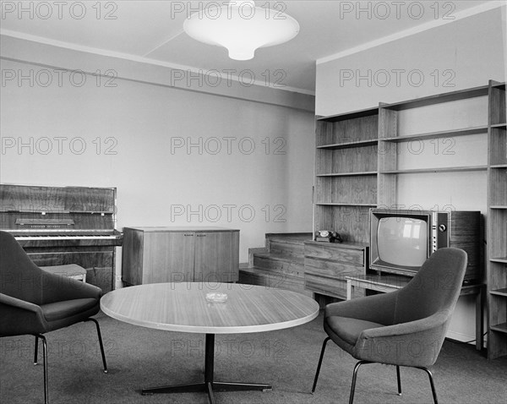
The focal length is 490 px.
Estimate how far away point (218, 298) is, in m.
2.816
